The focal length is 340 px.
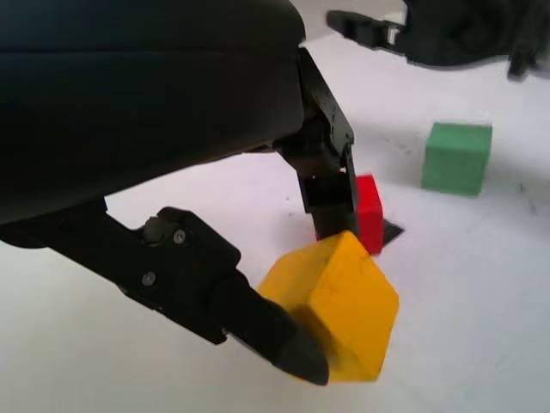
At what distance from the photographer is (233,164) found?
369 mm

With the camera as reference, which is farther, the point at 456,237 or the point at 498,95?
the point at 498,95

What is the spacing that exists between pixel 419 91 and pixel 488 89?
7.9 centimetres

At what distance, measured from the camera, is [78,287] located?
0.270m

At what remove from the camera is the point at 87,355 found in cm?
22.8

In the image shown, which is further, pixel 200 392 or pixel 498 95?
pixel 498 95

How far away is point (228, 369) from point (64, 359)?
0.117 m

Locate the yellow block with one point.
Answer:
(339, 301)

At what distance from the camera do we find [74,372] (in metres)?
0.220

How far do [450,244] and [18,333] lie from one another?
0.328 meters

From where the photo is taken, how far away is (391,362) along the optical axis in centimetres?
19.4

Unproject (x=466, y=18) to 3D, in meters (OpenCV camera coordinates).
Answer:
(0.142, -0.137, 0.247)

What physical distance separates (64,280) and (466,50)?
0.374m

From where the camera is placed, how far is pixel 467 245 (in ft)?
0.805

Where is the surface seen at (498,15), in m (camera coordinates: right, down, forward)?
(0.159, -0.133, 0.237)

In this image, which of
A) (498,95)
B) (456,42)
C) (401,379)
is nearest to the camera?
(401,379)

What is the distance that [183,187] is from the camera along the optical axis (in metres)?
0.350

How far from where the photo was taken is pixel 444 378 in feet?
0.598
